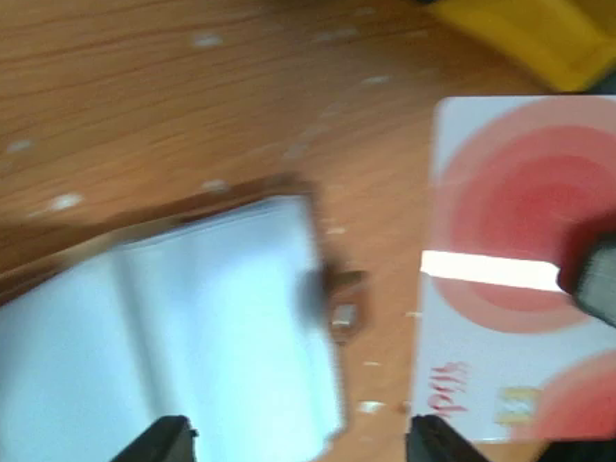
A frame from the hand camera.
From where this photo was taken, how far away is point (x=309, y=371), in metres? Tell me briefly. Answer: Somewhere near 0.199 m.
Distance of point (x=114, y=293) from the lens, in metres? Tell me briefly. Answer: Approximately 0.148 m.
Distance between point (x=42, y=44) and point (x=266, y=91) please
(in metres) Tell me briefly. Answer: About 0.075 m.
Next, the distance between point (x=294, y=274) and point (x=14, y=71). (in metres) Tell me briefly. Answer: About 0.105 m, straight-line.
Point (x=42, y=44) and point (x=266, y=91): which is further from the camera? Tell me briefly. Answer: Point (x=266, y=91) is farther.
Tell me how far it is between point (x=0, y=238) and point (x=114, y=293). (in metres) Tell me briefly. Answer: About 0.032 m apart.
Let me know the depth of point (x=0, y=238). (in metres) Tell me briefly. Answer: Point (x=0, y=238) sits about 0.138 m away.
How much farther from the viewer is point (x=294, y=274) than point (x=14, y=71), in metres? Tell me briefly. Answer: I'd say 0.052 m.
